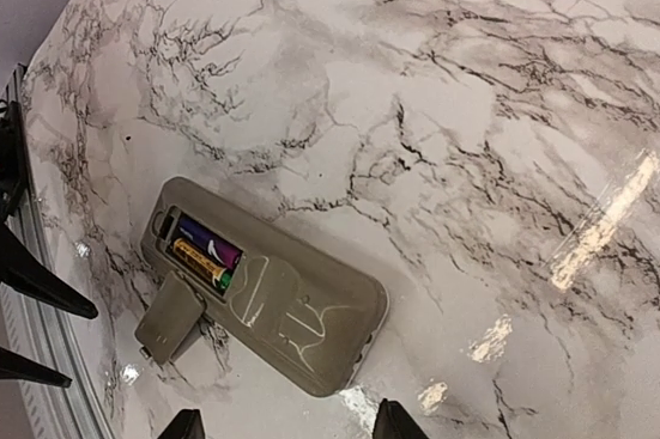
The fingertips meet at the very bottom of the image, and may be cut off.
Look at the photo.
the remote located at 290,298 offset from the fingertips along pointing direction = 57 millimeters
